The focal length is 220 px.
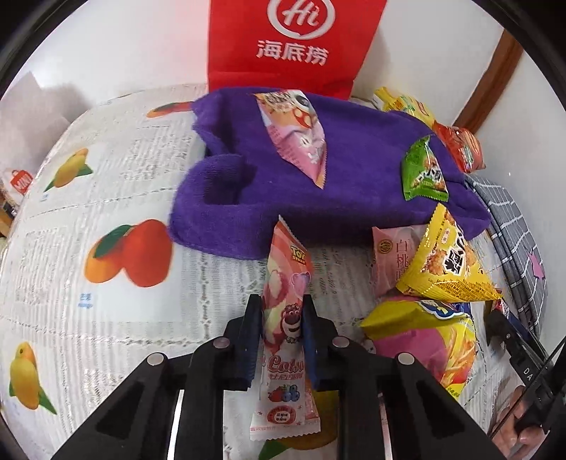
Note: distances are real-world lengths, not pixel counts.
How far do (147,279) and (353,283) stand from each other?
144mm

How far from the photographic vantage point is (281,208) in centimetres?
12.5

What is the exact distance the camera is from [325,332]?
8.3 centimetres

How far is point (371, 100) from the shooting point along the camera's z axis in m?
0.358

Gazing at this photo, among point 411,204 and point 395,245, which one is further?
point 411,204

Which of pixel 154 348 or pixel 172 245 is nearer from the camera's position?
pixel 154 348

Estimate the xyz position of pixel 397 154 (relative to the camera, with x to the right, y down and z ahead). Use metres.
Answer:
(0.164, -0.127, 0.249)

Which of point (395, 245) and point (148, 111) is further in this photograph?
point (148, 111)

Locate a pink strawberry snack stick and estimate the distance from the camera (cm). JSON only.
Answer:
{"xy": [283, 318], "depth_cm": 10.1}

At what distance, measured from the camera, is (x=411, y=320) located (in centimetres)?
9.9

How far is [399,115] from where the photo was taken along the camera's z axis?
0.912ft

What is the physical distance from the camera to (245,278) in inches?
5.44

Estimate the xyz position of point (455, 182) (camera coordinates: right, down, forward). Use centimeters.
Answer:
(24.3, -8.8, 21.7)

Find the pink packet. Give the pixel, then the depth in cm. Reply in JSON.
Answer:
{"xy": [304, 138], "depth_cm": 16.8}

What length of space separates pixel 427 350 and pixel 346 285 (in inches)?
3.00

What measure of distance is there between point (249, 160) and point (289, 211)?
0.093 m

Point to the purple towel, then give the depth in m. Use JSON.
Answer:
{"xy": [354, 198], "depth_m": 0.188}

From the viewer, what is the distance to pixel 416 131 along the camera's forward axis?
0.866ft

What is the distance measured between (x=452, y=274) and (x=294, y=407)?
0.398ft

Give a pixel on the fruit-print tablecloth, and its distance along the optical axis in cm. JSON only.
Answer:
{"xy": [106, 198], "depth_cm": 14.9}

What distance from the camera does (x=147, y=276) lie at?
0.125 m
